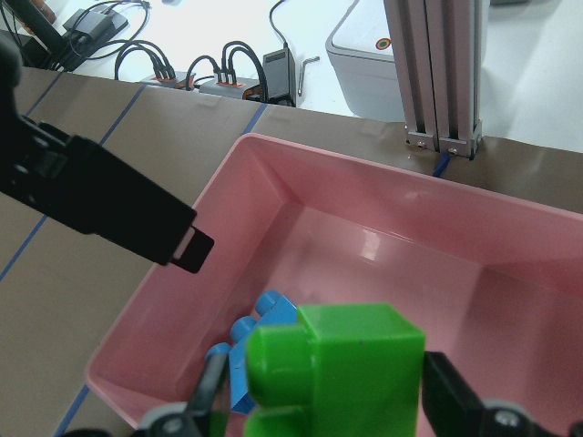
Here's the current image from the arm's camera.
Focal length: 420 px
Operator: the point at (135, 305) or the point at (270, 76) nearer to camera
Robot: point at (135, 305)
Operator: Estimate the distance between the camera and the point at (140, 231). Report lengths in m. Leave out the unit.
Robot: 0.196
Operator: Which is closer to the camera if you compare the point at (55, 229) and the point at (260, 226)?
Robot: point at (260, 226)
